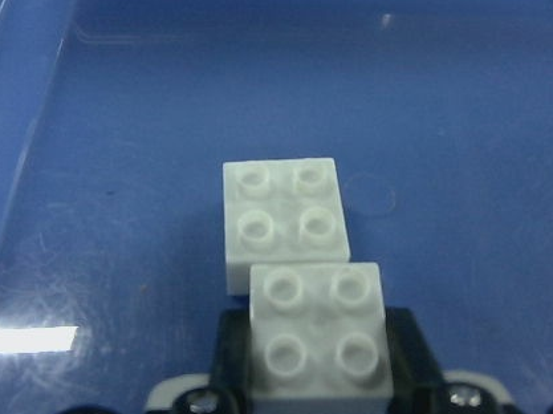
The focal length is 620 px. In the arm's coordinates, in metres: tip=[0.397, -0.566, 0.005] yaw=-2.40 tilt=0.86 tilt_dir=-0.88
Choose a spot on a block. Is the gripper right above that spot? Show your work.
Block: pixel (318, 348)
Going straight down, the gripper lands at: (315, 348)
Offset right in the picture ~ -0.002 m
Offset up in the picture ~ -0.009 m
Picture right, in the arm's axes = (cos(yaw), sin(yaw)) = (cos(-2.40), sin(-2.40)) = (-0.737, -0.675)
Picture up, in the arm's axes = (-sin(yaw), cos(yaw)) = (0.675, -0.737)
Move = offset right * picture right + offset up * picture up = -0.002 * (-0.737, -0.675) + (-0.009) * (0.675, -0.737) = (-0.005, 0.008) m
Goal = tip + move = (0.397, -0.566) + (-0.005, 0.008) = (0.392, -0.558) m
Length of the move = sqrt((-0.005)**2 + 0.008**2) = 0.009 m
Lined up (within 0.02 m)? 0.009 < 0.02, so yes
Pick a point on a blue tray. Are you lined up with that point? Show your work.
Blue tray: pixel (482, 47)
Going straight down, the gripper lands at: (315, 348)
Offset right in the picture ~ 0.071 m
Offset up in the picture ~ 0.116 m
Picture right, in the arm's axes = (cos(yaw), sin(yaw)) = (cos(-2.40), sin(-2.40)) = (-0.737, -0.675)
Picture up, in the arm's axes = (-sin(yaw), cos(yaw)) = (0.675, -0.737)
Move = offset right * picture right + offset up * picture up = 0.071 * (-0.737, -0.675) + 0.116 * (0.675, -0.737) = (0.026, -0.133) m
Goal = tip + move = (0.397, -0.566) + (0.026, -0.133) = (0.423, -0.699) m
Length of the move = sqrt(0.026**2 + (-0.133)**2) = 0.136 m
Lined up (within 0.02 m)? 0.136 >= 0.02, so no
